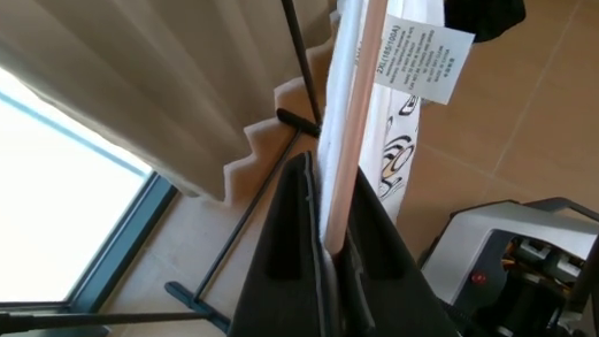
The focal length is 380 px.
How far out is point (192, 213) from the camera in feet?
4.468

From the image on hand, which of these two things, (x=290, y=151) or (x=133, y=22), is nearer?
(x=133, y=22)

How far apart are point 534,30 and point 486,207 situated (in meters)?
0.797

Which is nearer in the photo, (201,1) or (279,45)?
(201,1)

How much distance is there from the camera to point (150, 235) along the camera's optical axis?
1.363 meters

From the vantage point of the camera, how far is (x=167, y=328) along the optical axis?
1240mm

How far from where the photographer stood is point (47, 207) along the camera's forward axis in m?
1.055

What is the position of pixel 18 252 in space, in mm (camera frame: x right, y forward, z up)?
(-785, 1021, -235)

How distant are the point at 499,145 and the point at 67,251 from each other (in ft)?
4.777

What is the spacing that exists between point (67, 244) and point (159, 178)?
0.365 meters

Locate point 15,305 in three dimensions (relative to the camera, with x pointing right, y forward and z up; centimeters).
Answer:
(-82.9, 105.9, -40.0)

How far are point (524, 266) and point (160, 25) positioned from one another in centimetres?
106.1

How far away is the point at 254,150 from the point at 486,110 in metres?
0.821

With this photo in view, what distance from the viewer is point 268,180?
134.1 cm

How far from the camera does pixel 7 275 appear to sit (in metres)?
1.013

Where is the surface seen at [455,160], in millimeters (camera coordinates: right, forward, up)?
(518, 1276, 27)

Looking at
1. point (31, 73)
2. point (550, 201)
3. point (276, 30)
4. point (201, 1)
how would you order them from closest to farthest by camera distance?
point (31, 73), point (201, 1), point (550, 201), point (276, 30)

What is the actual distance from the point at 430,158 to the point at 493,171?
201 mm

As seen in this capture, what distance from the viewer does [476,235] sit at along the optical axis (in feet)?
3.165

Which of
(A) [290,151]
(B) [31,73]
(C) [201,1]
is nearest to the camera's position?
(B) [31,73]

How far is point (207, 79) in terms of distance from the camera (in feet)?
3.421

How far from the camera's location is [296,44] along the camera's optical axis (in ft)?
2.833

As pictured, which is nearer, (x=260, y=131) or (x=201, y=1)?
(x=201, y=1)
